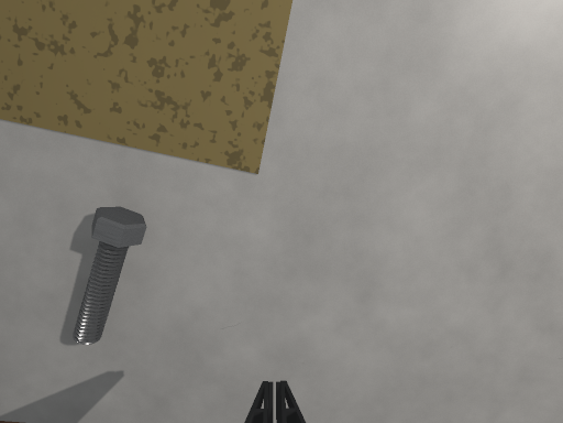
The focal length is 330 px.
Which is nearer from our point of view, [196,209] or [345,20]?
[345,20]

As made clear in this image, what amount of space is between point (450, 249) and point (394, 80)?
13.3 centimetres

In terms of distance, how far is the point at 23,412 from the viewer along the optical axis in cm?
28.9

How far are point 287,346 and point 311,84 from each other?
0.206m

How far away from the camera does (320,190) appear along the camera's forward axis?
24.1 centimetres

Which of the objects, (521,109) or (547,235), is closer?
(521,109)

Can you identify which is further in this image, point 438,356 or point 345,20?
point 438,356

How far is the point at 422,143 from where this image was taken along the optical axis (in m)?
0.233

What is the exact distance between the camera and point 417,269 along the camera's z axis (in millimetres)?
257

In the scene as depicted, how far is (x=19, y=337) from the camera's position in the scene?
0.887 ft

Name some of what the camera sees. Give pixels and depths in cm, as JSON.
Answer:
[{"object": "bolt", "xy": [107, 268], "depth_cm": 23.1}]

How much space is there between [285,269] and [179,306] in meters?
0.091

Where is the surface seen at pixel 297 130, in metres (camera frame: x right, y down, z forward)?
(0.011, -0.057, 0.230)

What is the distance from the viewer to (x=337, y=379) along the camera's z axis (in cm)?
28.3

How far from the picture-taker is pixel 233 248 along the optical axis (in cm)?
25.2

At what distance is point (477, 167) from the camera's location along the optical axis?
0.238 metres

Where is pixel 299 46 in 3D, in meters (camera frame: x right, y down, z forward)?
(0.012, -0.109, 0.217)

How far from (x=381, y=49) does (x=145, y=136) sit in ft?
0.559
